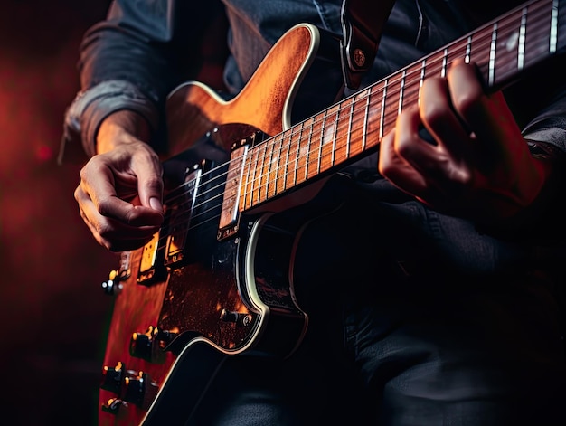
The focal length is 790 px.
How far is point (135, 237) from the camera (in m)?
0.81
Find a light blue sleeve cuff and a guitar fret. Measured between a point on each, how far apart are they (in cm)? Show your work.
Light blue sleeve cuff: at (99, 110), depth ≈ 105.6 cm
Guitar fret: at (328, 139), depth ≈ 67.1 cm
Difference across the image ≈ 29.3 cm
Depth difference = 105.6 - 67.1 = 38.5 cm
Straight-line distance = √(difference across the image² + depth difference²) = √(29.3² + 38.5²) = 48.4 cm
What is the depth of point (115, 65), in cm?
112.6
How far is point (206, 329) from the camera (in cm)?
76.2
